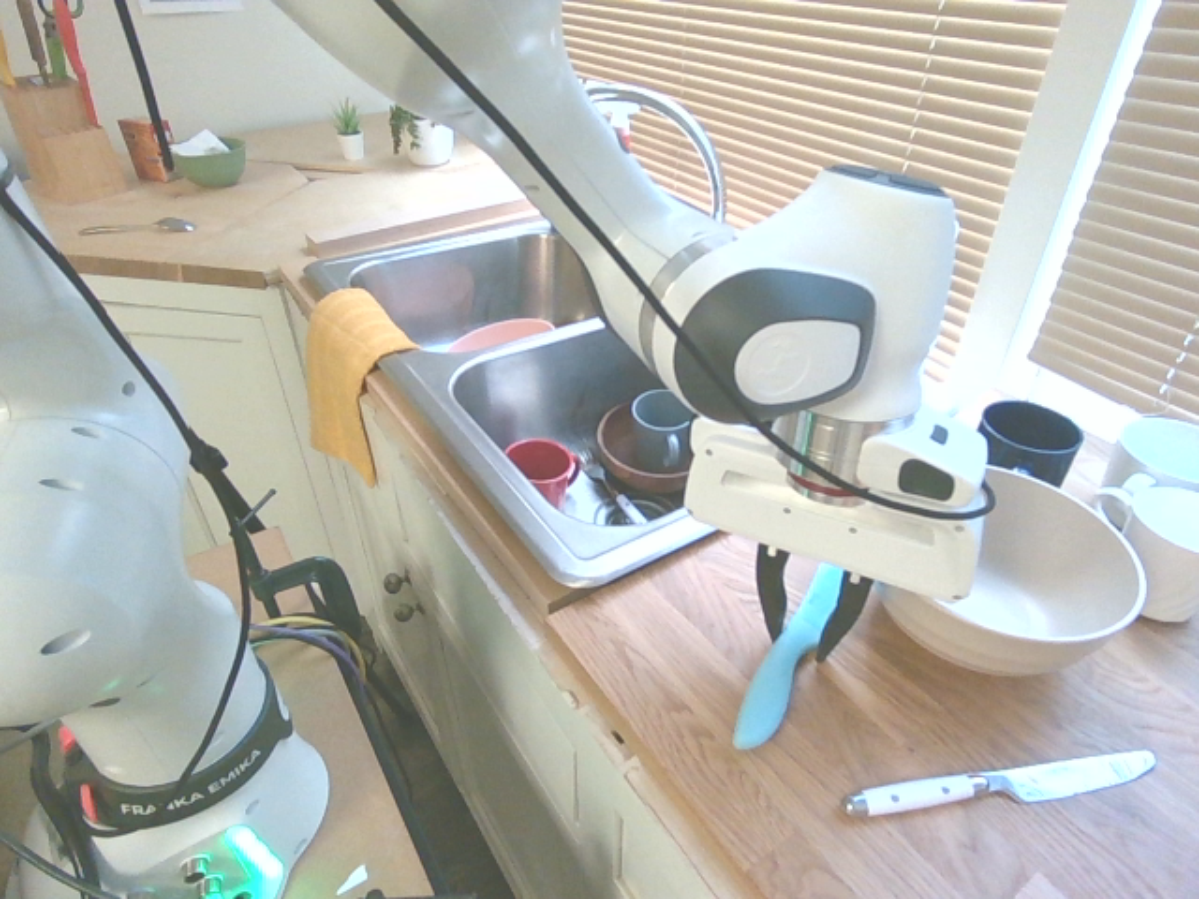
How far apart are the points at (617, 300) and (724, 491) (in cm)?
16.5
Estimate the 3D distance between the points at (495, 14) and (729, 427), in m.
0.312
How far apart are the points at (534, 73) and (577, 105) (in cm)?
5.4
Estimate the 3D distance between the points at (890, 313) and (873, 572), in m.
0.183
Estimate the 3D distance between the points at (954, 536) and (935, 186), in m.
0.202
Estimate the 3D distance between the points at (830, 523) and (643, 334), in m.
0.190
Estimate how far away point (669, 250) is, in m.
0.403
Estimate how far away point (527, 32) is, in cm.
28.6
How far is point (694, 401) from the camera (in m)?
0.382
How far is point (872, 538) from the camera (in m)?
0.476
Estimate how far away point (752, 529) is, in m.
0.523
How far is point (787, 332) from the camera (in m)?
0.359
